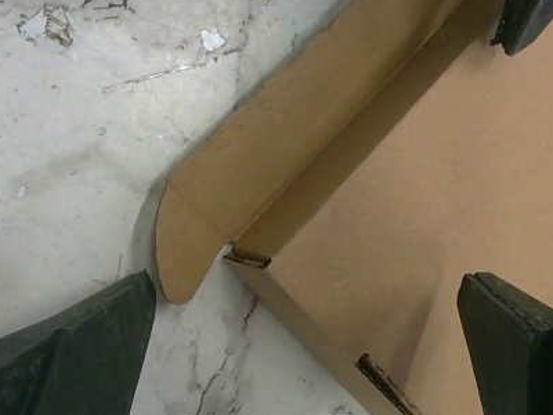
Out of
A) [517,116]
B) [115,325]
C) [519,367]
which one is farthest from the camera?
[517,116]

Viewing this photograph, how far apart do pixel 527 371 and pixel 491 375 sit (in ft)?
0.08

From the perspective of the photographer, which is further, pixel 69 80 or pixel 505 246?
pixel 505 246

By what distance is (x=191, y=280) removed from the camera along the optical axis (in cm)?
16.1

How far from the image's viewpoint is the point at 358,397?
186 millimetres

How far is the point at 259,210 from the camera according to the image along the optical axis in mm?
164

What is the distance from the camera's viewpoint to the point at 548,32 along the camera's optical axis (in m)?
0.17

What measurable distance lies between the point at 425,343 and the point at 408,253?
2.9cm

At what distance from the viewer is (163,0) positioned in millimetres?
156

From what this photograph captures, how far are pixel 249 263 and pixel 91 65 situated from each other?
0.220 feet

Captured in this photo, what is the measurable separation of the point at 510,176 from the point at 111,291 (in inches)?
4.91

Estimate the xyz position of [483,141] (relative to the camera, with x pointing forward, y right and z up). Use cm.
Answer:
(16.5, 6.5, 2.1)

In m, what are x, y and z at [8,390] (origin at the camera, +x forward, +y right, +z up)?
(0.085, -0.040, -0.027)

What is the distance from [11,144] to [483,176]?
13.3 cm

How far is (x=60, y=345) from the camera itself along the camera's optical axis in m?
0.10

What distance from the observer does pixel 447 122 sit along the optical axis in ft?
0.52

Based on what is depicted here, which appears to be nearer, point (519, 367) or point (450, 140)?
point (519, 367)

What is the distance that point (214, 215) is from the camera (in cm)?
16.0

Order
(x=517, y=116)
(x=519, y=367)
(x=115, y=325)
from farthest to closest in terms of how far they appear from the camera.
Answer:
(x=517, y=116) → (x=115, y=325) → (x=519, y=367)

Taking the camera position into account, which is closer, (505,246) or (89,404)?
(89,404)

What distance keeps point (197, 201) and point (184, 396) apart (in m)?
0.06

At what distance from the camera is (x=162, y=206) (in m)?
0.15

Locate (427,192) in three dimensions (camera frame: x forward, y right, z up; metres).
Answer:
(0.157, 0.045, 0.004)
